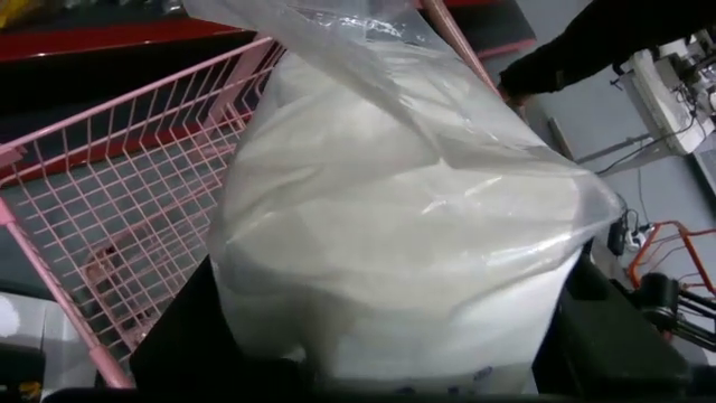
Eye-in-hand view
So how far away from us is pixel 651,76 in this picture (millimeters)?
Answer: 1258 mm.
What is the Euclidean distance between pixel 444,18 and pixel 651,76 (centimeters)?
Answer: 116.7 cm.
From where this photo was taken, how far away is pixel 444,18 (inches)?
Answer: 21.0 in.
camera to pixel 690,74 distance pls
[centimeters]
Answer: 133.6 cm.
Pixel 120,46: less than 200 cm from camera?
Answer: Yes.
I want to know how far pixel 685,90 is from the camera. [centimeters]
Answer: 133.7 cm.
